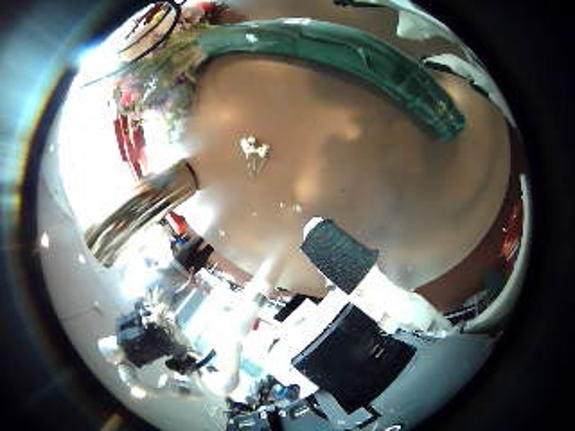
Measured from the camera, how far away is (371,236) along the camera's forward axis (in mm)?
163

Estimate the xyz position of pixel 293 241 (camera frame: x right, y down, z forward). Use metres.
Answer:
(0.020, 0.055, 0.247)

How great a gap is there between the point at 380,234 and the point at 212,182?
30.4 centimetres

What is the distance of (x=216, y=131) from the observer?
17.6 centimetres

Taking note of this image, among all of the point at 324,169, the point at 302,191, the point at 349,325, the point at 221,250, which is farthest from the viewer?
the point at 221,250

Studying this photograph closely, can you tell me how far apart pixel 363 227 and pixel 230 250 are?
41.5cm

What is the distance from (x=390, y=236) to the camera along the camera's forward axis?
148mm

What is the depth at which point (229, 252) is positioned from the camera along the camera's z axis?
46.5 centimetres

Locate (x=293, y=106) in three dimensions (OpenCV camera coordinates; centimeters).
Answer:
(1.1, -10.7, 11.6)

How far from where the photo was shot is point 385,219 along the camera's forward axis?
14.0 cm

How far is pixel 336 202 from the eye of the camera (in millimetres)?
160

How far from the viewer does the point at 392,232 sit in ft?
0.471

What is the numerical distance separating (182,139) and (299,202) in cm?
27.5

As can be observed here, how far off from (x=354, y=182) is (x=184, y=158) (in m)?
0.343

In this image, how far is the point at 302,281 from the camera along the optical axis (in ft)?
1.092

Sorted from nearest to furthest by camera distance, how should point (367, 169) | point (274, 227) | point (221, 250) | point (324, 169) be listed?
point (367, 169) < point (324, 169) < point (274, 227) < point (221, 250)

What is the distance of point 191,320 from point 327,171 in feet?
18.969

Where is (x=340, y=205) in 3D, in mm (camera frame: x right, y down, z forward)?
(71, -8, 160)

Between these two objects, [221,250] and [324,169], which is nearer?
[324,169]

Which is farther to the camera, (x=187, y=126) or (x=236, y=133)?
(x=187, y=126)

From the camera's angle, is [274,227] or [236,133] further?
[274,227]

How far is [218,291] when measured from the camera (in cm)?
447.2

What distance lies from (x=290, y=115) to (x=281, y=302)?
448.8 centimetres
